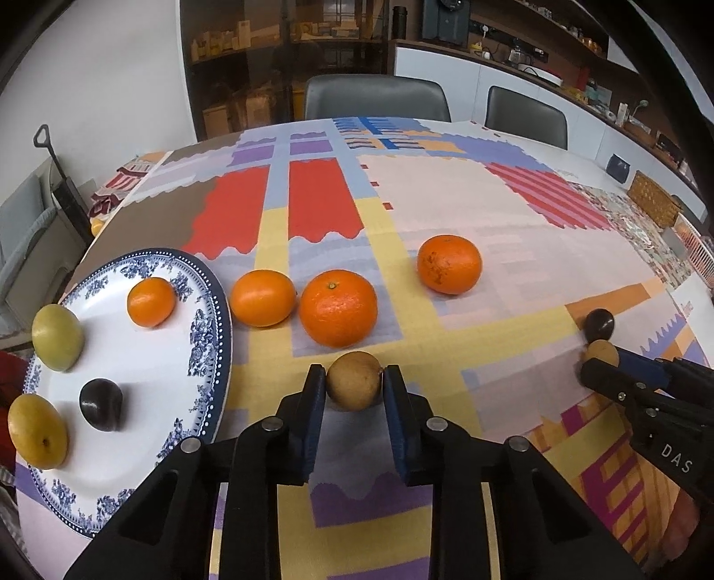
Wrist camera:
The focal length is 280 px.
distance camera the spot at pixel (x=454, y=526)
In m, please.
0.041m or so.
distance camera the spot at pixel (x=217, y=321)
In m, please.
0.137m or so.
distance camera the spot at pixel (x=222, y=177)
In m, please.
0.293m or so.
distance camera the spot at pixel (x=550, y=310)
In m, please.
0.163m or so.
